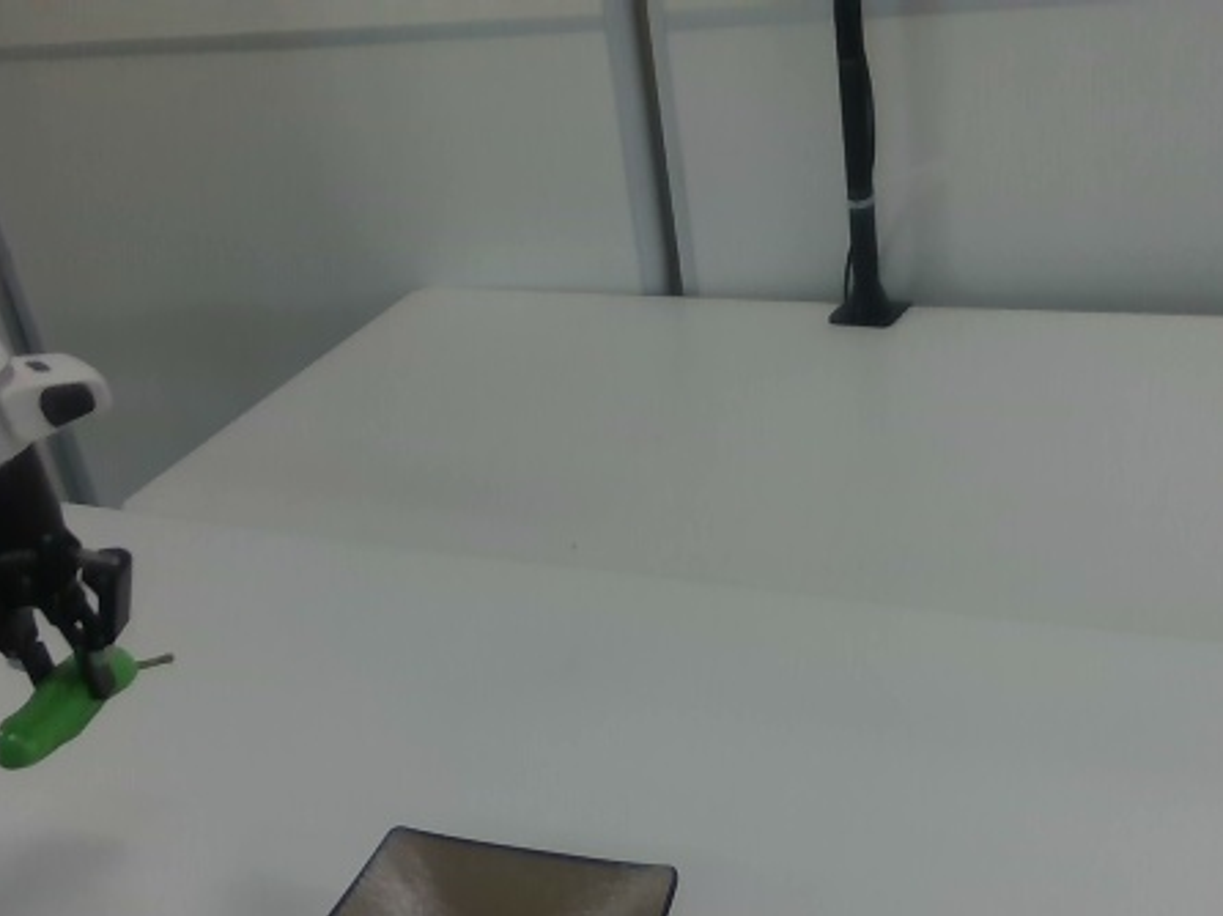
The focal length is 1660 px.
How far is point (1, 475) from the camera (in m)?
0.991
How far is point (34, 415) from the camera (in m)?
0.983
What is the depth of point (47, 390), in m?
0.986
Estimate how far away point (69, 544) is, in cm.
103.8
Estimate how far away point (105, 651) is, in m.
1.084
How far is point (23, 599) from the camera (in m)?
1.049
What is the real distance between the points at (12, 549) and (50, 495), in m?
0.043
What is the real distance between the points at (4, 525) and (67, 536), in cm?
4.7
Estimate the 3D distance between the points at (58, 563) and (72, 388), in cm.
11.0
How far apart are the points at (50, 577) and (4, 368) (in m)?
0.135
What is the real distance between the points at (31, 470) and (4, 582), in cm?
8.4
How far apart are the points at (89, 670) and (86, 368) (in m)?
0.197
